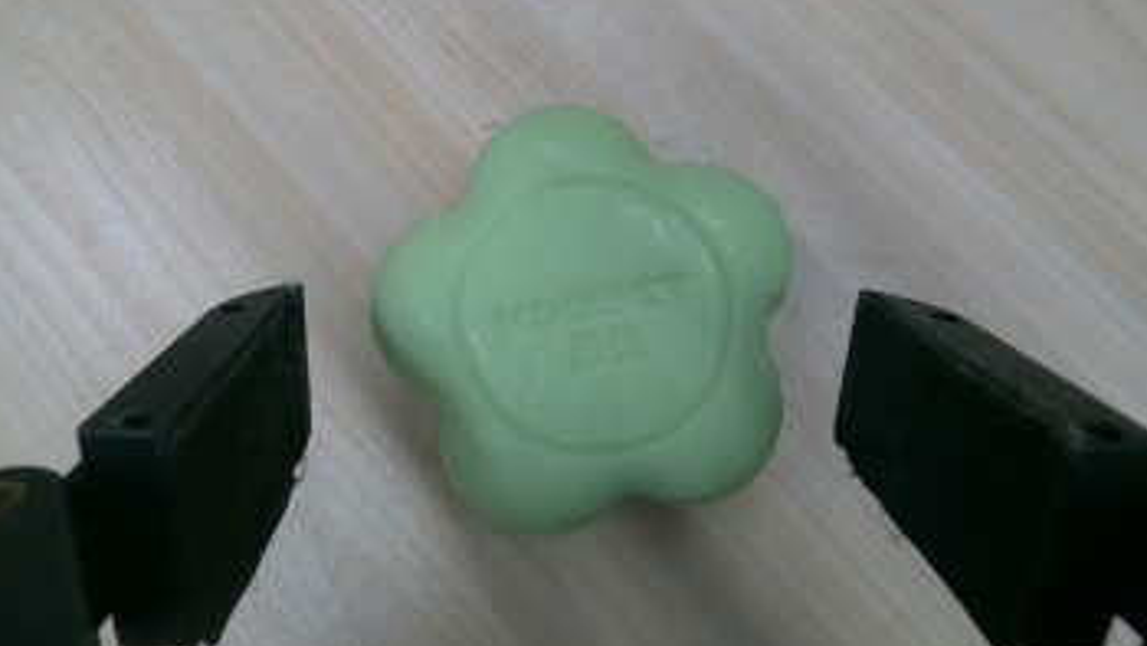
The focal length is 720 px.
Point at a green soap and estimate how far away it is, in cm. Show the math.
Pixel: (575, 300)
Opposite edges: (580, 109), (580, 523)
Apparent size = 523 - 109 = 414 px
Actual size ≈ 6.1 cm
Depth = focal length · actual size / apparent size = 720 · 6.1 / 414 = 10.6 cm
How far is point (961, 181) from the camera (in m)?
0.14
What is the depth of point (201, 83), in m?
0.14
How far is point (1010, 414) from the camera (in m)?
0.07
